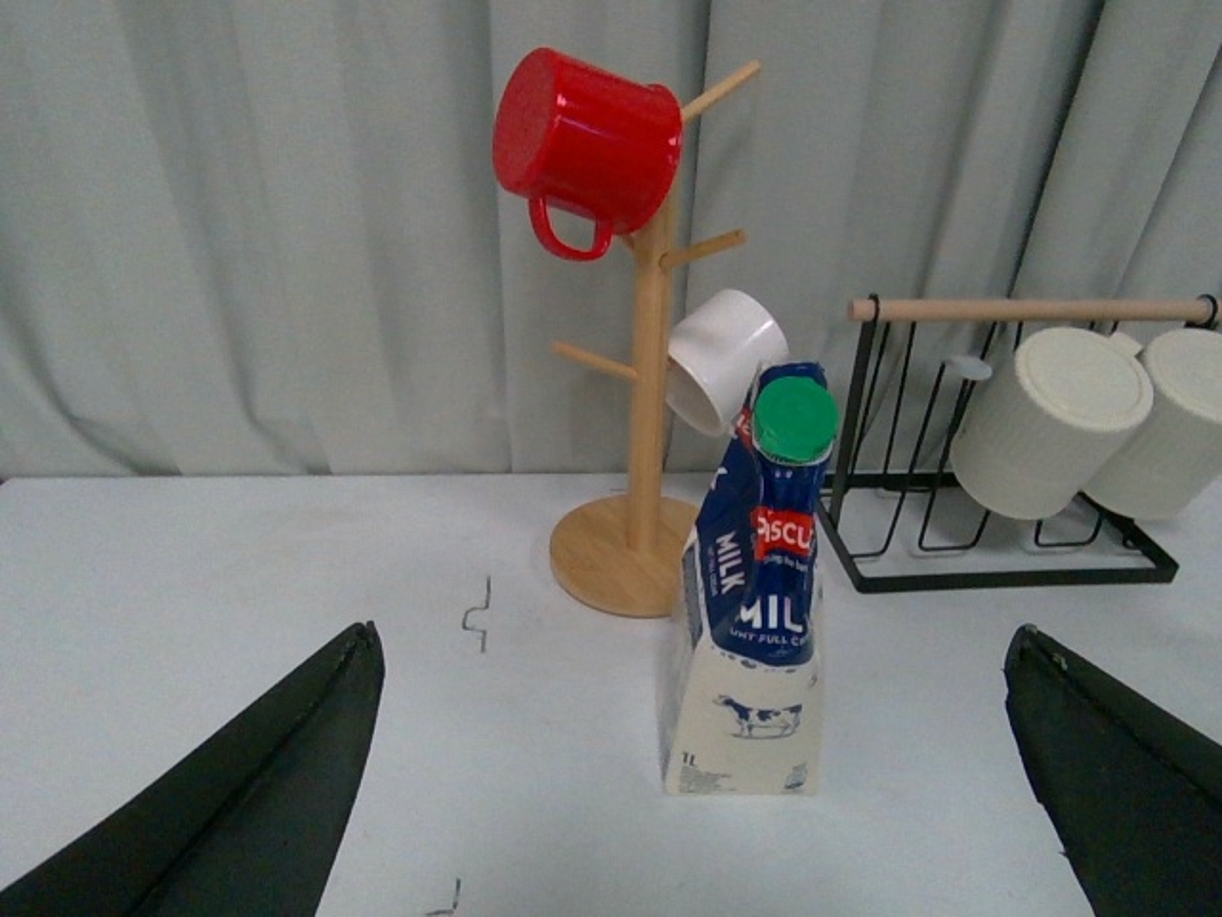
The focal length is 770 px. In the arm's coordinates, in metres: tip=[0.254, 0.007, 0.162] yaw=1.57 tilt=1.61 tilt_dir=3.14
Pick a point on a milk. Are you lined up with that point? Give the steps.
Milk: at (755, 595)
Where the gripper would land if lowered straight down: below the picture
Gap right in the picture ≈ 0.051 m
Gap up in the picture ≈ 0.155 m
Picture right, in the arm's axes = (cos(yaw), sin(yaw)) = (cos(1.57), sin(1.57)) = (0.001, 1.000)
Picture up, in the arm's axes = (-sin(yaw), cos(yaw)) = (-1.000, 0.001)
Move = gap right × picture right + gap up × picture up = 0.051 × (0.001, 1.000) + 0.155 × (-1.000, 0.001) = (-0.155, 0.051) m
Target = tip + move = (0.254, 0.007) + (-0.155, 0.051) = (0.099, 0.058) m
Length of the move = √((-0.155)² + 0.051²) = 0.163 m
Lined up (within 0.02 m)? 0.163 ≥ 0.02, so no
